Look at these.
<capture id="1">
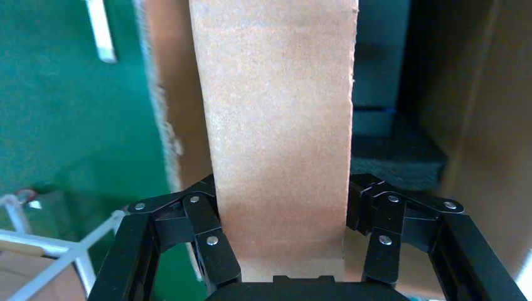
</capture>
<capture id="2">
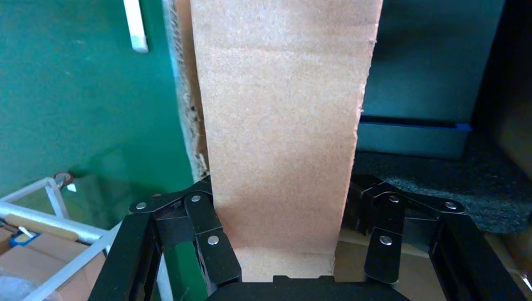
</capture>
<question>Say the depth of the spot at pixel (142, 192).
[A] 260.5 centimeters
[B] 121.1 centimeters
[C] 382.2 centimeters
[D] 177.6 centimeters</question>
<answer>B</answer>
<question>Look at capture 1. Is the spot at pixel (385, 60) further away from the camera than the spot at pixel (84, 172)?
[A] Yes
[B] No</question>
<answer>B</answer>
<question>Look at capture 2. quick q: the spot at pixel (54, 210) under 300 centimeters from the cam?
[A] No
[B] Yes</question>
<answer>B</answer>
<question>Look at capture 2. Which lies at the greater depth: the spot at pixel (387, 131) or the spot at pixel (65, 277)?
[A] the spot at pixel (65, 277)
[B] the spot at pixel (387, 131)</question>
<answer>A</answer>
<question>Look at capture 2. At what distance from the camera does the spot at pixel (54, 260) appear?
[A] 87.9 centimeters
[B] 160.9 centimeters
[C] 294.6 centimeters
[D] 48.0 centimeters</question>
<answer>A</answer>
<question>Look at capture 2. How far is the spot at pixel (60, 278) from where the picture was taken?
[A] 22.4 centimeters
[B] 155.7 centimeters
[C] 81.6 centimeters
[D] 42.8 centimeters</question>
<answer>C</answer>
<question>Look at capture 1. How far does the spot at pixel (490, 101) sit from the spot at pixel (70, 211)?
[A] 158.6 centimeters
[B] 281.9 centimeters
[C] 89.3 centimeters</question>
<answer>A</answer>
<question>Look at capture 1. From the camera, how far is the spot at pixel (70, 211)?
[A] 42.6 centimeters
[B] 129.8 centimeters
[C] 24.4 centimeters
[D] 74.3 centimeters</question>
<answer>B</answer>
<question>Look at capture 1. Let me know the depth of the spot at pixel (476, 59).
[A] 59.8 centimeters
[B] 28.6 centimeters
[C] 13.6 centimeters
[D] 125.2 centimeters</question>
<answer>B</answer>
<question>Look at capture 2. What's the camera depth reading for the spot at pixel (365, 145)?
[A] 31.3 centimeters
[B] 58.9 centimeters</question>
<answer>A</answer>
